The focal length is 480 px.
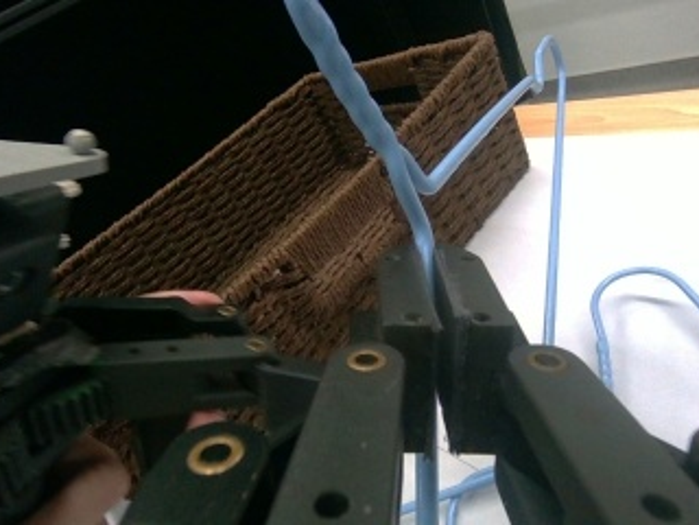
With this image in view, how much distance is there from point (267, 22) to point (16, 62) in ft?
1.711

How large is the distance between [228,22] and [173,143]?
0.988 feet

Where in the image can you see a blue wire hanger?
(400, 165)

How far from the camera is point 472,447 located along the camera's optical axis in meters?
0.078

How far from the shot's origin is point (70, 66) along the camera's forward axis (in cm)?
92.6

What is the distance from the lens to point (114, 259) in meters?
0.456

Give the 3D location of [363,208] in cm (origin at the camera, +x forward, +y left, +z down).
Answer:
(30.2, -0.9, -3.4)

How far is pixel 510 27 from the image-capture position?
165.0 centimetres

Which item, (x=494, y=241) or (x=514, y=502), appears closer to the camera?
(x=514, y=502)

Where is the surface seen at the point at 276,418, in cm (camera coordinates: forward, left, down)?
(14.0, 2.1, 4.6)

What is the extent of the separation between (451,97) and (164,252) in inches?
12.42

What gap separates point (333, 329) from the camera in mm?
314

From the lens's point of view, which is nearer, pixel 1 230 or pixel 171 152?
pixel 1 230

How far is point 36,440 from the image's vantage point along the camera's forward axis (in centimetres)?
11.6

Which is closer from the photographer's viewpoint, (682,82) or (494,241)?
(494,241)

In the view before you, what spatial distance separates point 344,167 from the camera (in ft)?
1.921

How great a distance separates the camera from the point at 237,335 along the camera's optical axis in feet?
0.535

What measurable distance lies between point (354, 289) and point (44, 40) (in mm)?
915
